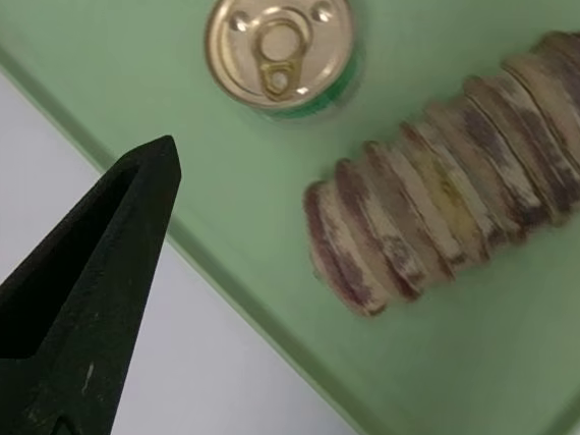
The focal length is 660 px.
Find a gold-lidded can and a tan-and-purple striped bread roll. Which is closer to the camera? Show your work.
Gold-lidded can: pixel (278, 40), depth ≈ 28.2 cm
Tan-and-purple striped bread roll: pixel (513, 152), depth ≈ 25.0 cm
Compare the depths: 25.0 < 28.2
Closer: tan-and-purple striped bread roll
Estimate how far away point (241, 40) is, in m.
0.283
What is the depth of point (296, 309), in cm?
29.2
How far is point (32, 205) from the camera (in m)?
0.323
